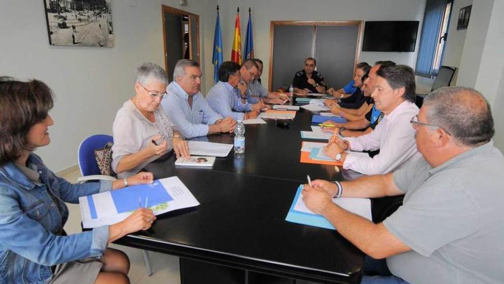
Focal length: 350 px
The point at (138, 183) has a depth from the camera of one hundred forty-four centimetres.
The camera depth at the blue office chair is one hundred eighty-two centimetres.
The camera is separated from the stack of paper seen at (134, 201) by one hundred thirty centimetres.
The distance from the camera to the orange folder seen at (317, 162) is one hundred seventy-seven centimetres.
The point at (201, 238) is at a depth of one hundred twelve centimetres.
The eyeglasses seen at (424, 124) are at a depth of one hundred thirteen centimetres.
